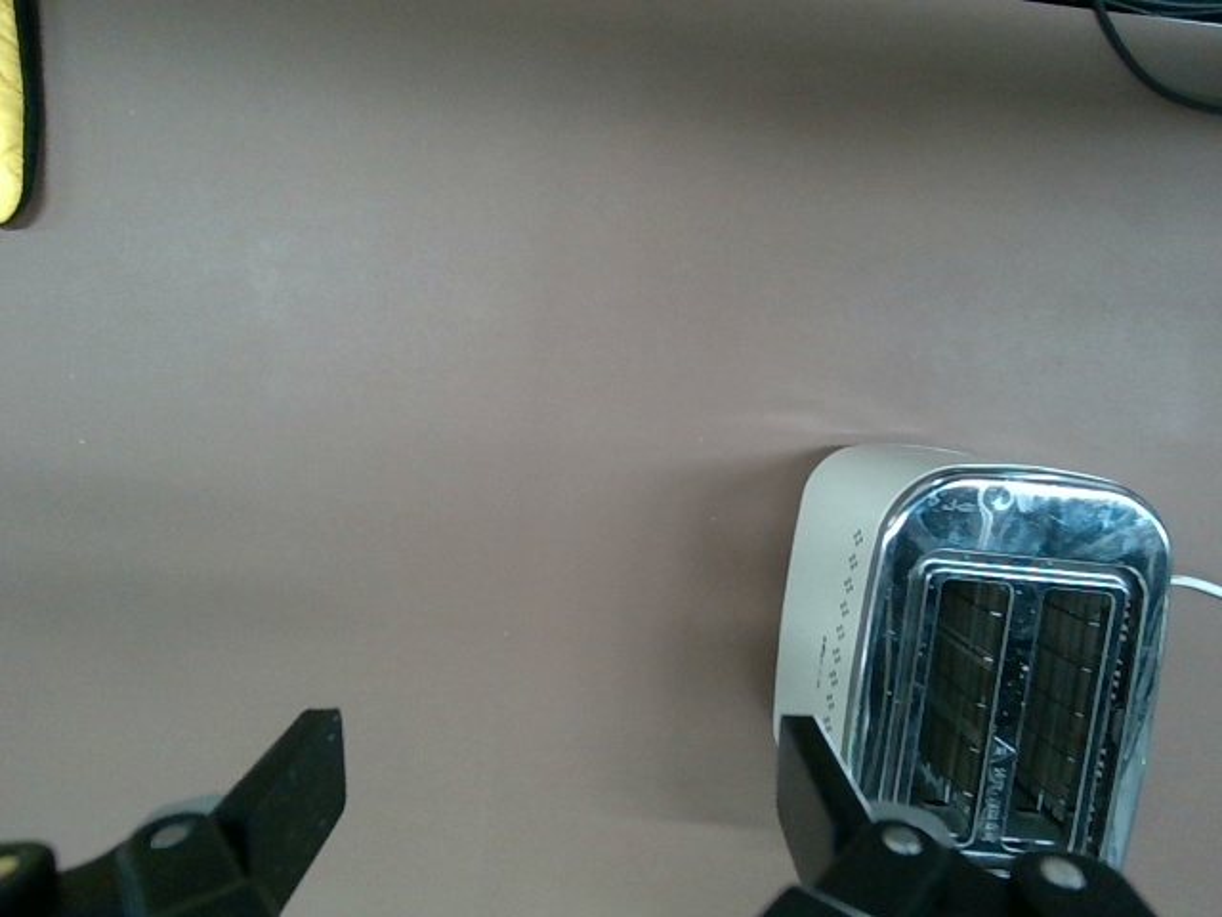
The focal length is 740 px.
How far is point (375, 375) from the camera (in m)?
0.53
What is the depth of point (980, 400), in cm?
53.7
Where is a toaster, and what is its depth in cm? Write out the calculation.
Pixel: (974, 616)
Edge pixels: (940, 823), (1002, 465)
Span in pixels = √((1002 - 940)² + (823 - 465)²) = 363 px
Actual span ≈ 19.3 cm
Depth = focal length · actual span / span in pixels = 740 · 19.3 / 363 = 39.3 cm
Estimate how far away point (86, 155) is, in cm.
51.4
